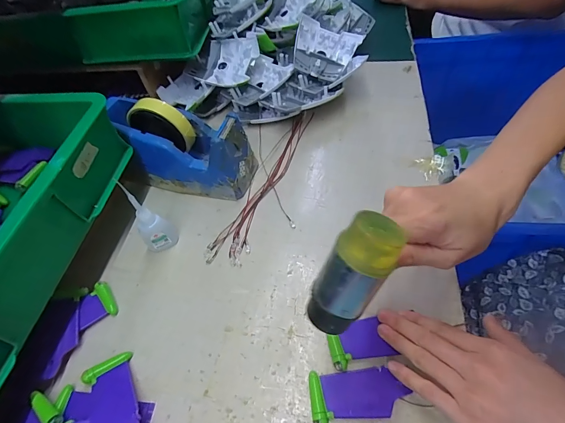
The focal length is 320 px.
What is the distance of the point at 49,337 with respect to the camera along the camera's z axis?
1.051 ft

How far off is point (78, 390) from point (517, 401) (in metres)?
0.36

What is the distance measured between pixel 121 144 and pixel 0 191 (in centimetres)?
15.4

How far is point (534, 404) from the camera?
0.21m

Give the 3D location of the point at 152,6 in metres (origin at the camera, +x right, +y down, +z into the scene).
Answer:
(-0.164, -0.258, 0.405)

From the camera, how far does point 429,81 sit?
0.73 m

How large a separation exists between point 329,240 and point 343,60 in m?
0.29

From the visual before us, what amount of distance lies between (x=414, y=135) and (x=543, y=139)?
0.630 ft

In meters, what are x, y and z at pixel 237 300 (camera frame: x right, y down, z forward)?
(-0.048, 0.095, 0.343)

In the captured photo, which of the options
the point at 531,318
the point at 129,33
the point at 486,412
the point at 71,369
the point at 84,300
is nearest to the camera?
the point at 486,412

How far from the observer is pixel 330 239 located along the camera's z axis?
37.7 cm

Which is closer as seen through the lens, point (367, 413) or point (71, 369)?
point (367, 413)

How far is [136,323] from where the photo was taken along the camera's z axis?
0.34 metres

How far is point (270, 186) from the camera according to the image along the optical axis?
0.43 meters

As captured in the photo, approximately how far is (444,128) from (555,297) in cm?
56.9

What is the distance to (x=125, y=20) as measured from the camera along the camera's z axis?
1.400 ft

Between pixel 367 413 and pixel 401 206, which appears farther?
pixel 367 413

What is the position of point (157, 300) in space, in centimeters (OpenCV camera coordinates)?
(-13.7, 9.8, 35.4)

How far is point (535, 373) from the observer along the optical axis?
225 mm

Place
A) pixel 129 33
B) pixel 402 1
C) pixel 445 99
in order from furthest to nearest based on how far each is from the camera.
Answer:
pixel 445 99
pixel 402 1
pixel 129 33

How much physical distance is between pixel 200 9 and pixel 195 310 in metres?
0.45

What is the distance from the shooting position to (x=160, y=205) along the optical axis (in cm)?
42.7

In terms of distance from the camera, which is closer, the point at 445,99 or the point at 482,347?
the point at 482,347
